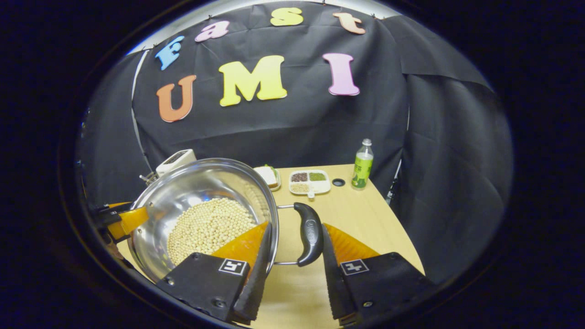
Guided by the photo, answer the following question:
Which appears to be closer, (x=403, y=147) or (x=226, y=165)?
(x=226, y=165)

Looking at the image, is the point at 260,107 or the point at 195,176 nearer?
the point at 195,176

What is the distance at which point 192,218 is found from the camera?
0.20 meters

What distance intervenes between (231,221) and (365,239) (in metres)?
0.34

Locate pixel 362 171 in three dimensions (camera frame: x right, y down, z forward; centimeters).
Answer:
(23.8, 1.2, 47.5)

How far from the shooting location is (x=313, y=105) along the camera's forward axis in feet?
2.29

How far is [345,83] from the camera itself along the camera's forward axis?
0.62 metres

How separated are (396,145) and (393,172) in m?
0.22

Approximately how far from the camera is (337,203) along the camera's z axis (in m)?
0.48

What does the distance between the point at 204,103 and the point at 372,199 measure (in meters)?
0.95

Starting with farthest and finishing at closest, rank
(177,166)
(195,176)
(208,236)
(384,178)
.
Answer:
1. (384,178)
2. (177,166)
3. (195,176)
4. (208,236)

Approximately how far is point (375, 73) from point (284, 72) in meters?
0.51

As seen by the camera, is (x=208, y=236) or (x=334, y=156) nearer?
(x=208, y=236)

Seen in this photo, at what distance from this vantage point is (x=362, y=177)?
48.9 centimetres

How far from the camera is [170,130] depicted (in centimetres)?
63.8

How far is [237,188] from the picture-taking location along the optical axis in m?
0.22

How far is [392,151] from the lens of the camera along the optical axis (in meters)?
0.78

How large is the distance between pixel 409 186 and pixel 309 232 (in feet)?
2.95

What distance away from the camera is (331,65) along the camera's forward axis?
1.877 ft

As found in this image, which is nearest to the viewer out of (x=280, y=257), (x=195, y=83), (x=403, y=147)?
(x=280, y=257)

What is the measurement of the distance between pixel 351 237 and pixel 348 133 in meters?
0.77

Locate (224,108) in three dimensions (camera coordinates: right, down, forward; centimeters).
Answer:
(-36.8, -36.4, 66.9)

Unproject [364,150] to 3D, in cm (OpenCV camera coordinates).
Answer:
(23.8, -6.8, 45.3)
